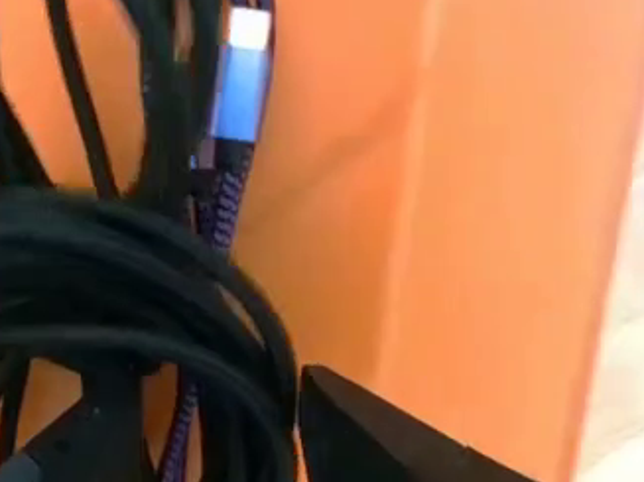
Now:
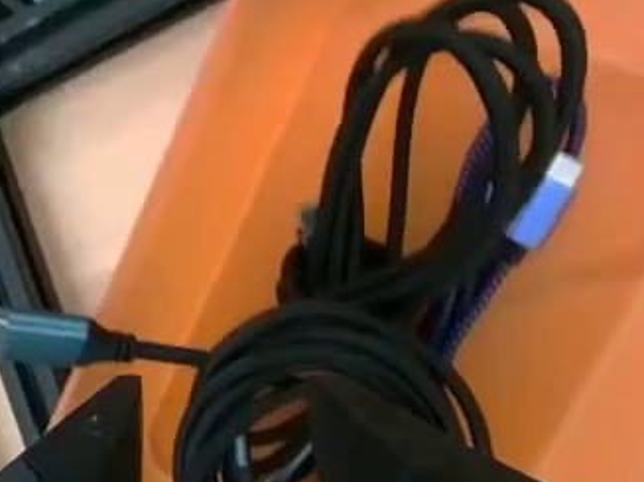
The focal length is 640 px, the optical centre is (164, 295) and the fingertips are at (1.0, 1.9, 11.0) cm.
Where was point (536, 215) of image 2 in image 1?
[238, 99]
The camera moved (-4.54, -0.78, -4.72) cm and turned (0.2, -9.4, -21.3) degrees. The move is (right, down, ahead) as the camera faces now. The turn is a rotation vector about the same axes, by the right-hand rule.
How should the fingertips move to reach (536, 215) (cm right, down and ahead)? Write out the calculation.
Match in image 1: (238, 99)
Lens distortion: small
Corrected for the turn = (238, 99) rotated by (-0.2, 9.4, 21.3) degrees = (415, 155)
Parallax in x = 415 − 536 = -121 px
Pixels from centre = 415 − 164 = 251 px
Depth = (focal length × move right − pixels from centre × move ahead) ÷ parallax = (640 × (-4.54) − 251 × (-4.72)) ÷ (-121) = (-2905.6 − (-1184.72)) ÷ (-121) = -1720.88 ÷ (-121) = 14.2 cm
Right of the camera = (x − centre x) × depth ÷ focal length = (536 − 164) × 14.2 ÷ 640 = 8.3 cm
Down from the camera = (y − centre y) × depth ÷ focal length = (215 − 295) × 14.2 ÷ 640 = -1.8 cm
Offset = (right, down, depth) − fingertips = (8.3, -1.8, 14.2) − (1.0, 1.9, 11.0) = (7.3, -3.7, 3.2) cm
Between the fingers? no
